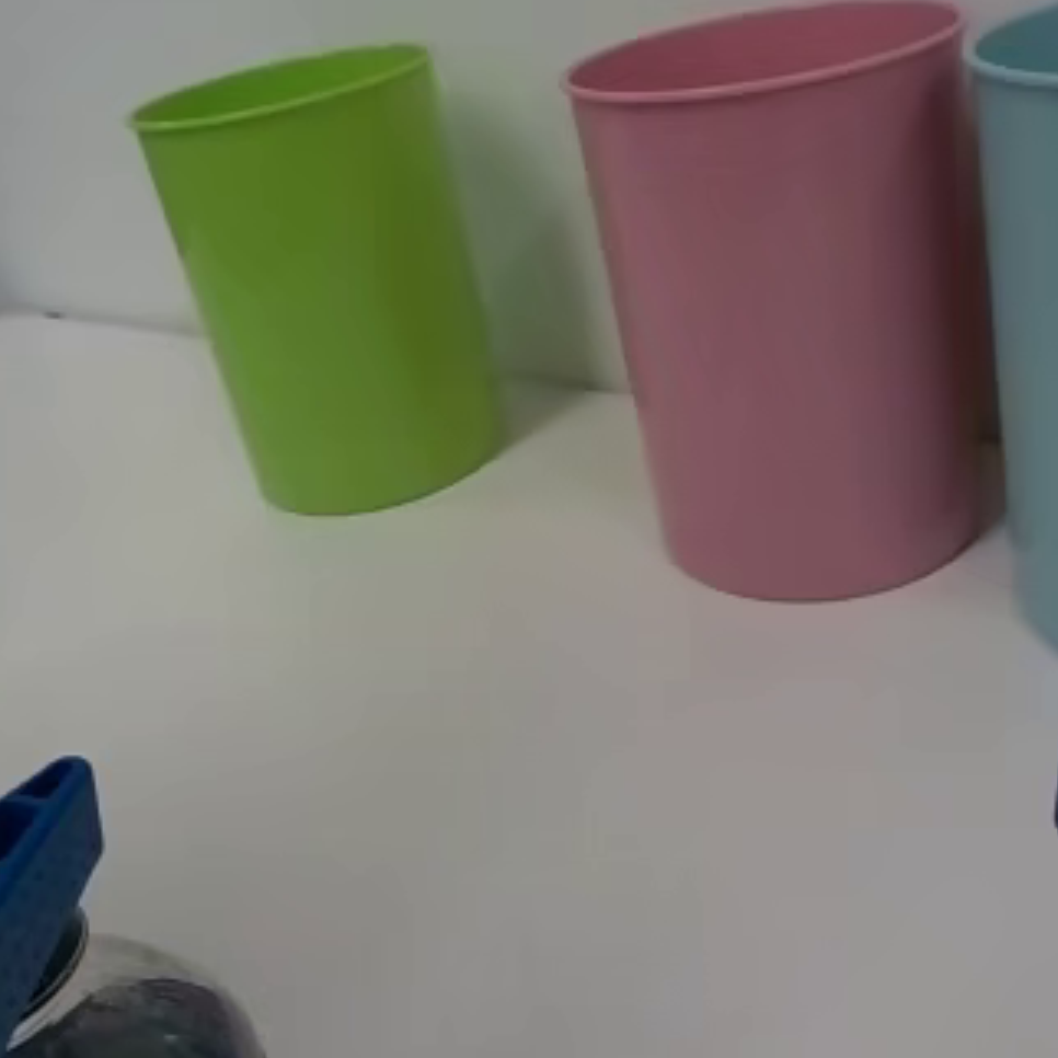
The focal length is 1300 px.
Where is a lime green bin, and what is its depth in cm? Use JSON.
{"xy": [323, 251], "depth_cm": 64.0}
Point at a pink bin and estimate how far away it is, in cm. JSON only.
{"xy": [783, 251], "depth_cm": 48.1}
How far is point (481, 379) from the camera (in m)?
0.73
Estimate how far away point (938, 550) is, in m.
0.55
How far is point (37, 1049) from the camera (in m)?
0.21
